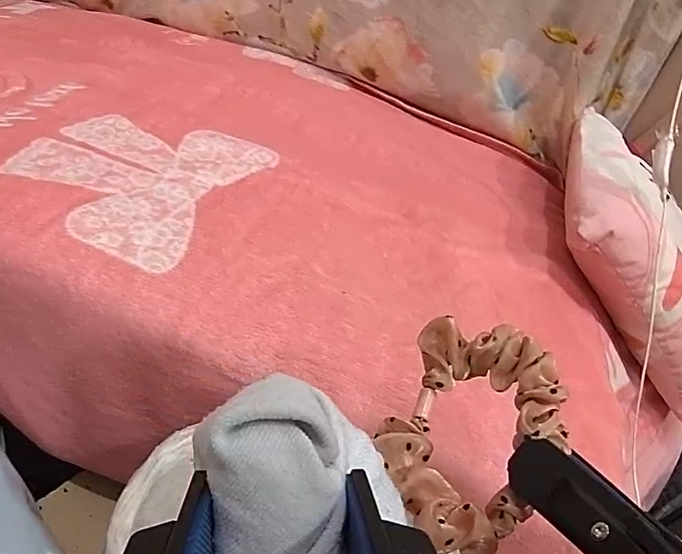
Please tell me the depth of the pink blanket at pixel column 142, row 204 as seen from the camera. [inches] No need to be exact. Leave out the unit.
17
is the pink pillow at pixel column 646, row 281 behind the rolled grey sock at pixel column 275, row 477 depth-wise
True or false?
True
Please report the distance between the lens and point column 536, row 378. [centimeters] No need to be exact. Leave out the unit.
17
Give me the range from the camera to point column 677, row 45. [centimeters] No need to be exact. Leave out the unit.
68
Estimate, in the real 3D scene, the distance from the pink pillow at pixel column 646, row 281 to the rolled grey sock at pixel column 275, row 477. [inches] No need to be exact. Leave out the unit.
24
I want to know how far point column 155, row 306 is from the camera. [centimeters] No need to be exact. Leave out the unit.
37
